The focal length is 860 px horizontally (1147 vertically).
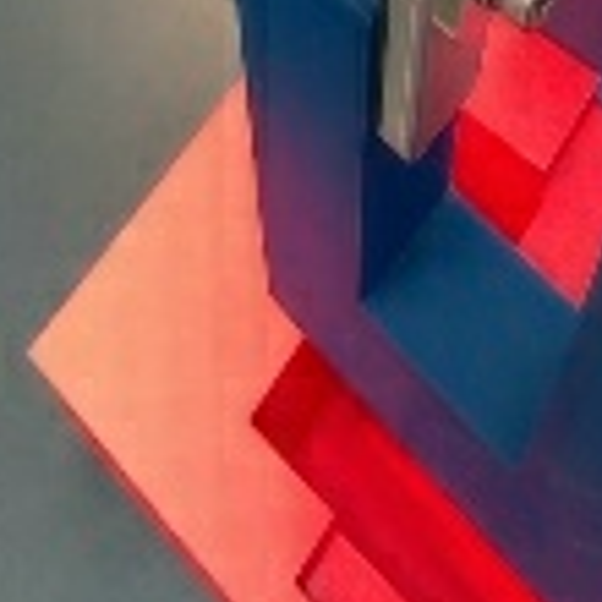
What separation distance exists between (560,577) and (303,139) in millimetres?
88

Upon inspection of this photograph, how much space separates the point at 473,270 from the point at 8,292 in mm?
205

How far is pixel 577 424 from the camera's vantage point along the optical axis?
0.469ft

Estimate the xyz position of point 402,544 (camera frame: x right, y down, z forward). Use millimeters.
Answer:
(32, 56, 272)

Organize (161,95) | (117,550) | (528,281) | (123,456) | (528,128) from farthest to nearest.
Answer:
(161,95) > (117,550) > (528,128) > (123,456) > (528,281)

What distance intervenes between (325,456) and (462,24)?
0.173 metres

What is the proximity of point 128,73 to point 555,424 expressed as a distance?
0.834ft

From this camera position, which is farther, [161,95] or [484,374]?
[161,95]

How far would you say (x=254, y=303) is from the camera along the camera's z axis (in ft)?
0.838

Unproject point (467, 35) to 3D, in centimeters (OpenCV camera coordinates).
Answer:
(2.5, -3.0, 12.8)

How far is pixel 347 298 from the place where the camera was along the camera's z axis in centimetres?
18.8

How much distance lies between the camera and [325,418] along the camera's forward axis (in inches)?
11.20

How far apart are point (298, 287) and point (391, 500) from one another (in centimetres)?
9.2

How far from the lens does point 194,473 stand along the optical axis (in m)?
0.239

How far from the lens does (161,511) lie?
0.237m

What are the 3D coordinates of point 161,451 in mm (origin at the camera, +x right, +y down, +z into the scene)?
(-39, 31, 243)

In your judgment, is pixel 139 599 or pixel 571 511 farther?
pixel 139 599

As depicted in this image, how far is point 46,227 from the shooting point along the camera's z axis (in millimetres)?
335

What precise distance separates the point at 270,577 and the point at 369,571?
0.027 meters

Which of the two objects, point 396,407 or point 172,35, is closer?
point 396,407

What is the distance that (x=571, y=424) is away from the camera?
0.473 ft

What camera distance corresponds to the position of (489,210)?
0.970ft

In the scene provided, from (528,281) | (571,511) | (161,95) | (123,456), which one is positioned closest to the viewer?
(571,511)
